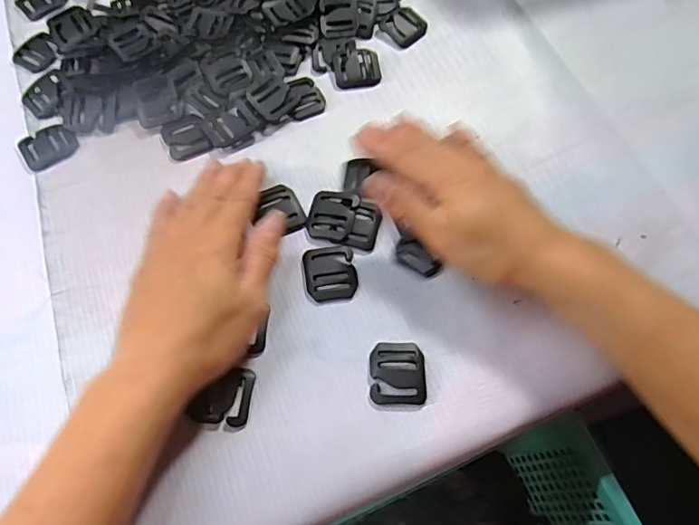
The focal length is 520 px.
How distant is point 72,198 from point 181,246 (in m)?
0.112

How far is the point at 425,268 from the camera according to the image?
0.317m

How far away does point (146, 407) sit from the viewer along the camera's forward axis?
0.233 metres

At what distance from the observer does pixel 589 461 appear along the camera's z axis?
13.71 inches

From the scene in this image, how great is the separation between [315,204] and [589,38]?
268 millimetres

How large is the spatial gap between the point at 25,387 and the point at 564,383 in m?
0.295

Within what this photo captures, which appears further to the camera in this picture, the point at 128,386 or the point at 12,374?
the point at 12,374

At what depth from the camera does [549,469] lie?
15.21 inches

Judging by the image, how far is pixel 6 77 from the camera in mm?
383

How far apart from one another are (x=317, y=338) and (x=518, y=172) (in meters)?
0.180

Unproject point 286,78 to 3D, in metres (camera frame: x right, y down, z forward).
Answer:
(-0.047, -0.136, 0.382)

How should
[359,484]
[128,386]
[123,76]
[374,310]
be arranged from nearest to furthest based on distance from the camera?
[128,386], [359,484], [374,310], [123,76]

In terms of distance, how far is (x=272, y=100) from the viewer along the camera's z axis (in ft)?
1.205

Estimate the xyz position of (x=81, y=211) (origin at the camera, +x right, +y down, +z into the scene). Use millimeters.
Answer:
(-173, -33, 333)

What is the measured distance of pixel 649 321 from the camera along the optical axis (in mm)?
249

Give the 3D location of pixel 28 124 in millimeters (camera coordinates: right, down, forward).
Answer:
(-227, -98, 365)

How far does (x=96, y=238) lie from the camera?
0.325 m

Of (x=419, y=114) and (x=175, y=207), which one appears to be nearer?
(x=175, y=207)

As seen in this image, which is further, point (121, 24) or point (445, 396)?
point (121, 24)

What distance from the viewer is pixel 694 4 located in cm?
42.7

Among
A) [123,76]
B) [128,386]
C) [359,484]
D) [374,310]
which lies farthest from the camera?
[123,76]

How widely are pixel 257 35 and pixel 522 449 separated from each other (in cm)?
38.4

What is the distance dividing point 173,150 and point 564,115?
281 millimetres
